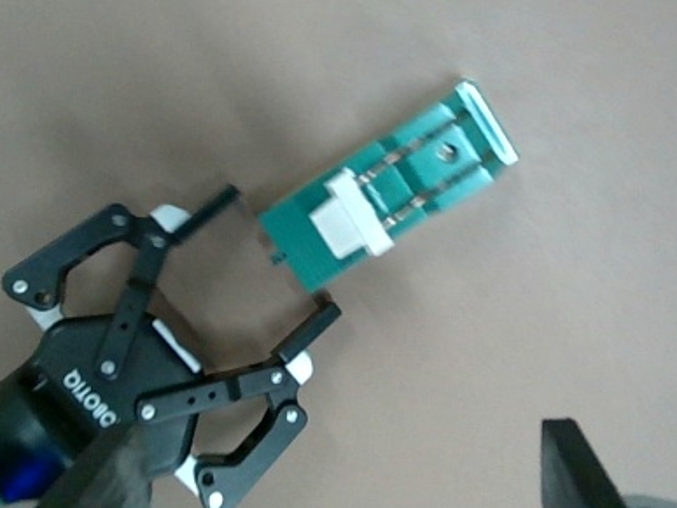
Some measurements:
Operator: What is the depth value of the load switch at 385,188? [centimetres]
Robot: Around 30.7 centimetres.
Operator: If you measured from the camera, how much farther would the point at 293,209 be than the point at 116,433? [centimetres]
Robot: Just about 16.9 centimetres.
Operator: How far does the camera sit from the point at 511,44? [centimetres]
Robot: Roughly 32.3 centimetres.
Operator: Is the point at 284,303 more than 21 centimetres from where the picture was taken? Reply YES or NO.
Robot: YES
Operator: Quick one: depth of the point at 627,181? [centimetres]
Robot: Looks like 33.3 centimetres.
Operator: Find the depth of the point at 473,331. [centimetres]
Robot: Close to 35.4 centimetres.
